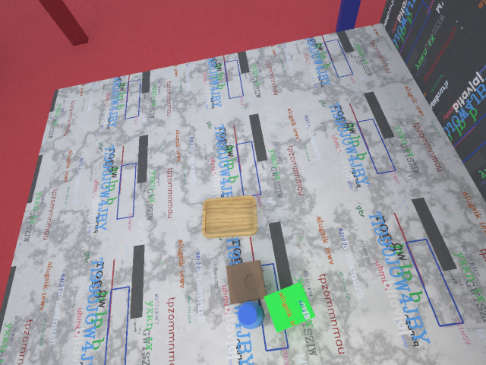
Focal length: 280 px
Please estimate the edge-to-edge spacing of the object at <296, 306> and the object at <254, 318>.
14 millimeters
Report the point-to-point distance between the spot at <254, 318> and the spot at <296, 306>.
79 millimeters
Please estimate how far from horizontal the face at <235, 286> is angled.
0 degrees
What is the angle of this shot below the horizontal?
63 degrees
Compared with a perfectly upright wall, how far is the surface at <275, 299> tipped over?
90 degrees
